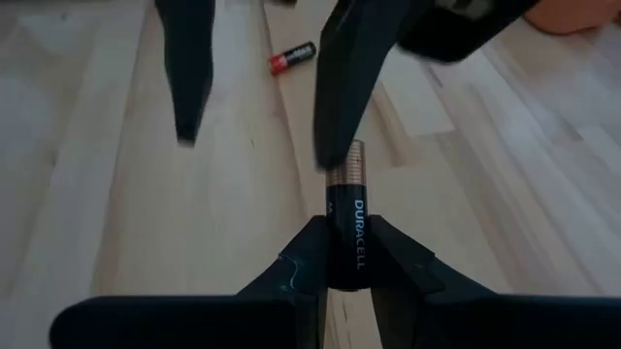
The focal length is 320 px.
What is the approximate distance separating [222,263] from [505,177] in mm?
209

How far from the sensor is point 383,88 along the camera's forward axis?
0.937 ft

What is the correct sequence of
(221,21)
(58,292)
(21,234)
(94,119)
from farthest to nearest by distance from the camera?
1. (221,21)
2. (94,119)
3. (21,234)
4. (58,292)

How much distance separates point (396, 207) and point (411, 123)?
0.08 meters

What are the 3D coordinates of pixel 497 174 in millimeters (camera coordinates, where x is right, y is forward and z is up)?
(137, 233, 1)

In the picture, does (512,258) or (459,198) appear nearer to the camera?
(512,258)

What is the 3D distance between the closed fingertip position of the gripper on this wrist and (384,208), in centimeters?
11.6

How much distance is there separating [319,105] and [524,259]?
184 mm

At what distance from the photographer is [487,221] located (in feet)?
0.70

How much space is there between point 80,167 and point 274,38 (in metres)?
0.21

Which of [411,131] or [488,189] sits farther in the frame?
[411,131]

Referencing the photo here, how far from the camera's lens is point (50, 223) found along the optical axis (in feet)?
0.70

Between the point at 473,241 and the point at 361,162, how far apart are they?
0.466 feet

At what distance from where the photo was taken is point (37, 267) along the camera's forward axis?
0.650 ft

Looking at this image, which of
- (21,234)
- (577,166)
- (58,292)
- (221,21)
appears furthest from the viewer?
(221,21)

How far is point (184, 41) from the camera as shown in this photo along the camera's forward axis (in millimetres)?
67

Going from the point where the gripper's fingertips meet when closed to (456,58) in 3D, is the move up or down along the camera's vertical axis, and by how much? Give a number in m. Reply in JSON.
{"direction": "up", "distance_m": 0.073}

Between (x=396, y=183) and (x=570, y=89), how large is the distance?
19.9cm

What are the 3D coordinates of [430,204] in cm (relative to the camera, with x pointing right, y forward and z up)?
(8.2, 22.0, -1.9)

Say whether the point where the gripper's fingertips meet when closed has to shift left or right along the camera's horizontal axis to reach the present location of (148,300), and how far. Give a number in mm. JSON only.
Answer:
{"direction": "left", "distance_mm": 29}

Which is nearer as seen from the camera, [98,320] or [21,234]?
[98,320]

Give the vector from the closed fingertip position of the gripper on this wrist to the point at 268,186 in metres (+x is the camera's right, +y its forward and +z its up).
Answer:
(-0.043, 0.121, 0.011)

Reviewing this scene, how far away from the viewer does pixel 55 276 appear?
0.20m

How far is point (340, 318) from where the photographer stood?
18.0 centimetres

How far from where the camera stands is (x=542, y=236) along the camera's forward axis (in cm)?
20.7

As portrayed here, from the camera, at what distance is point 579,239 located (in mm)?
205

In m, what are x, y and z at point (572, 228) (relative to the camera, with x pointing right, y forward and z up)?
(0.174, 0.209, -0.035)
